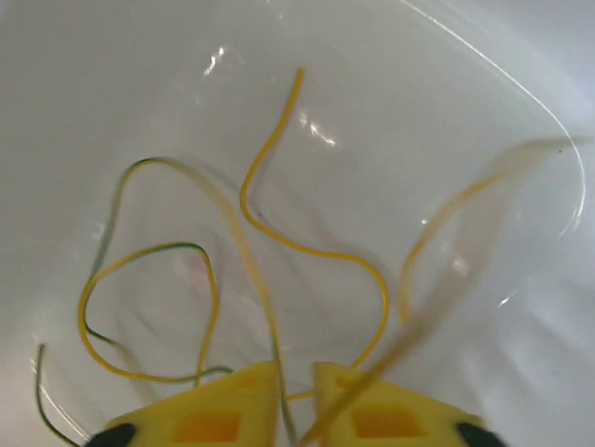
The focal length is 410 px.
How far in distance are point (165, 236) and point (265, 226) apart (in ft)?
0.13

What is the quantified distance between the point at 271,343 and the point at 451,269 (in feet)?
0.22

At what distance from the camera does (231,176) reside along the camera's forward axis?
143mm

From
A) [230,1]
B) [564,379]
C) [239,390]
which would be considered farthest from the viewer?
[230,1]

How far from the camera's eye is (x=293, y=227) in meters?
0.14

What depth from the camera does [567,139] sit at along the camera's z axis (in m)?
0.12

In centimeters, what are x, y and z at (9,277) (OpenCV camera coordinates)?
(-12.2, 2.3, 16.8)

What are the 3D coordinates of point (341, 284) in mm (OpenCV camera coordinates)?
(15, 21, 140)

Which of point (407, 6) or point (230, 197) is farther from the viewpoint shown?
point (230, 197)

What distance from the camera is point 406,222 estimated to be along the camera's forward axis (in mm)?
133

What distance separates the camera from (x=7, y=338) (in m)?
0.17

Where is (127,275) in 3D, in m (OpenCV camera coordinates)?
(-0.066, 0.020, 0.155)

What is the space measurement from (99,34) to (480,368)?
0.18 metres

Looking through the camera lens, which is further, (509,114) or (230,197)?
(230,197)

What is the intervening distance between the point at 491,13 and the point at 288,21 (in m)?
0.06

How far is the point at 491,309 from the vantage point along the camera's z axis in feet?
0.42

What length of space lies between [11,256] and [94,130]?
6.7cm

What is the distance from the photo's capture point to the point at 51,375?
16.8 centimetres

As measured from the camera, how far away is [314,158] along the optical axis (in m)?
0.14

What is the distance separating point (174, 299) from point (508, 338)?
117 millimetres

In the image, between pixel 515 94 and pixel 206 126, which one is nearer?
pixel 515 94

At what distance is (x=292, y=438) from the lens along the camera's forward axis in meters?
0.15

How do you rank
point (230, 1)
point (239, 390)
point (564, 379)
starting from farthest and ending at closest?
point (230, 1)
point (564, 379)
point (239, 390)
